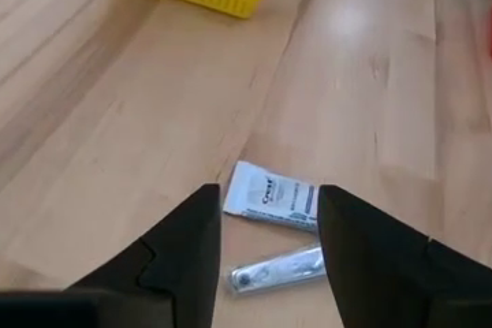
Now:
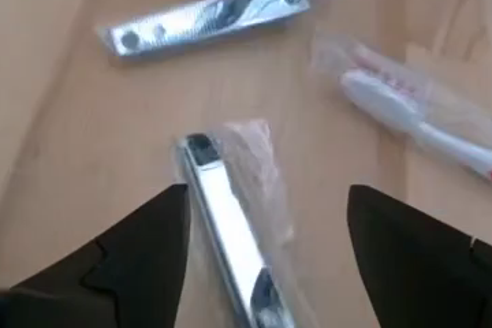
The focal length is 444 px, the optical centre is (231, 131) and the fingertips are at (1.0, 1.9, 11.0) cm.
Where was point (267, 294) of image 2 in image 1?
out of view
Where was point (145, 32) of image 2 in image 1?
[254, 275]
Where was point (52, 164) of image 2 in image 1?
out of view
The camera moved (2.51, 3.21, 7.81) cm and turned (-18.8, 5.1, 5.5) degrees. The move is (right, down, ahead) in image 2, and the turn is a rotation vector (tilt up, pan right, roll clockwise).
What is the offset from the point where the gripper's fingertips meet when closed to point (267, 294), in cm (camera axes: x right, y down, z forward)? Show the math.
Match in image 1: out of view, so can't triangulate
Depth by eye ≈ 13.1 cm
Right of the camera = (x − centre x) × depth / focal length = (267 − 231) × 13.1 / 444 = 1.1 cm
Down from the camera = (y − centre y) × depth / focal length = (294 − 131) × 13.1 / 444 = 4.8 cm
From the fingertips = (right, down, depth) − fingertips = (1.1, 4.8, 13.1) − (1.0, 1.9, 11.0) = (0.1, 2.9, 2.1) cm
Between the fingers? no
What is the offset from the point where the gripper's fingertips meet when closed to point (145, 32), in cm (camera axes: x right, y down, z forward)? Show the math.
Match in image 1: (254, 275)
Lens distortion: small
With the camera's turn undone = (254, 275) rotated by (18.8, -5.1, -5.5) degrees = (220, 124)
Shift in y = 124 − 32 = 92 px
Pixels from centre = 124 − 131 = -7 px
Depth = (focal length × move down − pixels from centre × move ahead) / shift = (444 × 3.21 − (-7) × 7.81) / 92 = (1425.24 − (-54.67)) / 92 = 1479.91 / 92 = 16.1 cm
Right of the camera = (x − centre x) × depth / focal length = (145 − 231) × 16.1 / 444 = -3.1 cm
Down from the camera = (y − centre y) × depth / focal length = (32 − 131) × 16.1 / 444 = -3.6 cm
From the fingertips = (right, down, depth) − fingertips = (-3.1, -3.6, 16.1) − (1.0, 1.9, 11.0) = (-4.1, -5.5, 5.1) cm
Between the fingers? no
